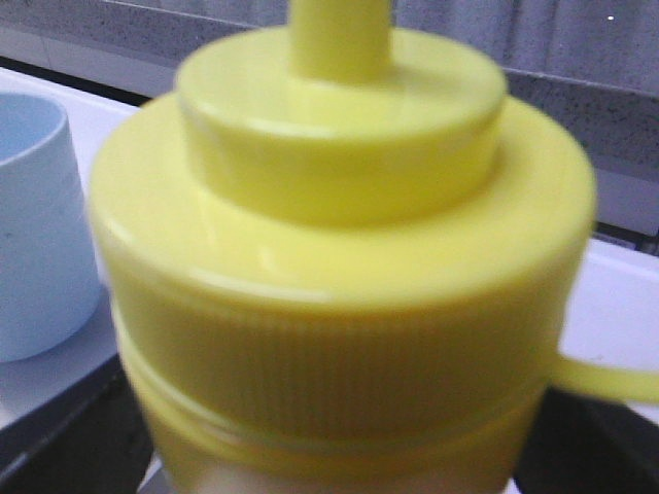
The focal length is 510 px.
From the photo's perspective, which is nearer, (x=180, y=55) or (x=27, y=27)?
(x=180, y=55)

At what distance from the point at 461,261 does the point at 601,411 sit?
0.036 m

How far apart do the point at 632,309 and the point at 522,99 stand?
13.1 cm

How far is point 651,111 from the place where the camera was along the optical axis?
0.873 feet

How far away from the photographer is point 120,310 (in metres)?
0.066

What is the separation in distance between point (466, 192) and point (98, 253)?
21.0 cm

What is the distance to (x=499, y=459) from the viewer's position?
0.264ft

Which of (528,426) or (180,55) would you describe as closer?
(528,426)

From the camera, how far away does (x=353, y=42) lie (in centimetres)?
6.6

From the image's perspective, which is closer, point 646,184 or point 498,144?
point 498,144

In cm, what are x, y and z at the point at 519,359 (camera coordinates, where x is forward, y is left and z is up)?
(7.4, -2.8, -1.8)

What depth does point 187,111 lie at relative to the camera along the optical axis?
68 millimetres

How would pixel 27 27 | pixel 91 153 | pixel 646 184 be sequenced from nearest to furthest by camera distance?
pixel 646 184
pixel 91 153
pixel 27 27

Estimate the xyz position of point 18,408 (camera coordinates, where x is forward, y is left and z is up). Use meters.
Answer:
(0.184, 0.111, -0.062)

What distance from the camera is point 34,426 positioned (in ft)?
0.231

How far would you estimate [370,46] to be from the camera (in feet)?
0.218

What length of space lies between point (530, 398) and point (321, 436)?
0.124 ft

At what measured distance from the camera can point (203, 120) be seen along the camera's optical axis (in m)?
0.064

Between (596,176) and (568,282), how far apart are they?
209 millimetres

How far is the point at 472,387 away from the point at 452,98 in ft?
0.126

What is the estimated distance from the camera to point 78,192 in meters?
0.187

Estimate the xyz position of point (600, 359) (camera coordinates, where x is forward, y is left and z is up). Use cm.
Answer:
(24.4, -13.1, -5.9)

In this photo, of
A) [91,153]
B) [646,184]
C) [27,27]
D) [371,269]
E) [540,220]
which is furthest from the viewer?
[27,27]
